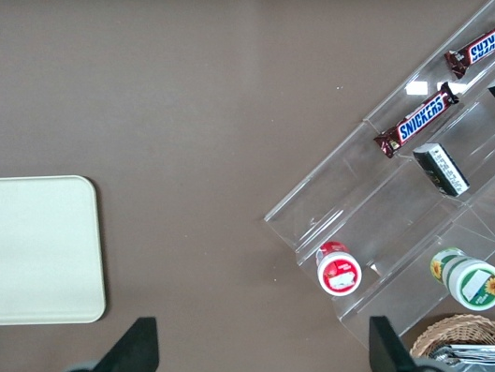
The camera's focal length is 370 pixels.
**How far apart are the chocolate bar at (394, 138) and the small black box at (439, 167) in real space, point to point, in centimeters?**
about 9.3 centimeters

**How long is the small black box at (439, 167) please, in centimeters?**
about 7.6 centimeters

